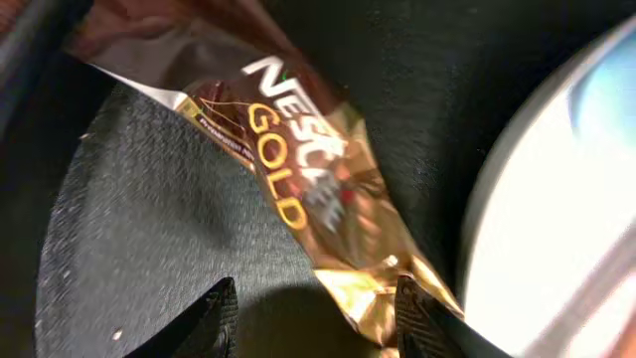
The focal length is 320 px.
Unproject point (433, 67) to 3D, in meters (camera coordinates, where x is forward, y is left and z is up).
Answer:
(0.104, -0.037, 0.036)

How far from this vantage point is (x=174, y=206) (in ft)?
0.330

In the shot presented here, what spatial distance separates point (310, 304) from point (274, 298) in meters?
0.013

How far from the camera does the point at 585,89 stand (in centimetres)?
10.6

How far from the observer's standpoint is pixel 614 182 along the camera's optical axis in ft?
0.406

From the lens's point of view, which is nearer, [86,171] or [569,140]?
[86,171]

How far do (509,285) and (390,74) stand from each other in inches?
3.87

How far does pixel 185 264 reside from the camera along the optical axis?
0.105 metres

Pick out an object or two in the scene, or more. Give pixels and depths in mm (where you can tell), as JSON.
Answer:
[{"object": "shiny gold-brown wrapper", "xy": [297, 179]}, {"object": "white plate", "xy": [538, 229], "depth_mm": 125}]

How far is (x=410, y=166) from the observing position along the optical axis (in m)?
0.111

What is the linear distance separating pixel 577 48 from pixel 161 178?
14.3 cm

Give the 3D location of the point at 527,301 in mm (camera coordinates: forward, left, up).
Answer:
(134, -87, -51)

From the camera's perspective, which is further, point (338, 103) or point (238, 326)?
point (238, 326)

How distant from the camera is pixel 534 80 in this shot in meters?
0.109

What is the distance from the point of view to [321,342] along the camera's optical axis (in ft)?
0.399

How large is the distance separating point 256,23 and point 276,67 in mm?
13

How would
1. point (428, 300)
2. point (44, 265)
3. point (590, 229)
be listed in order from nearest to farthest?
point (428, 300) < point (44, 265) < point (590, 229)

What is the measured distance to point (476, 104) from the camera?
10.9 centimetres
